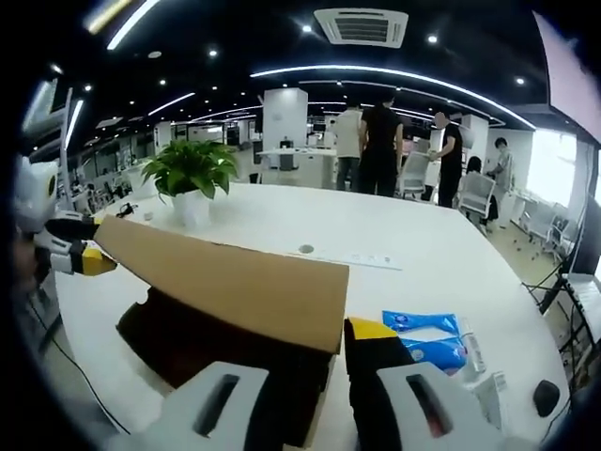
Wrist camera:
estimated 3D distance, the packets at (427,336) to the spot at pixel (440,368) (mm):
55
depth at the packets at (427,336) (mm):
208
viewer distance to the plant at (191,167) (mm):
518
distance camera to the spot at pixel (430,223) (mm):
699
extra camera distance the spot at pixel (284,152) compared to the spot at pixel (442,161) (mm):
1110
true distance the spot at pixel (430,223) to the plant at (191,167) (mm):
894
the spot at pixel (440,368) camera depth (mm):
175
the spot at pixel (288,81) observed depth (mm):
4125
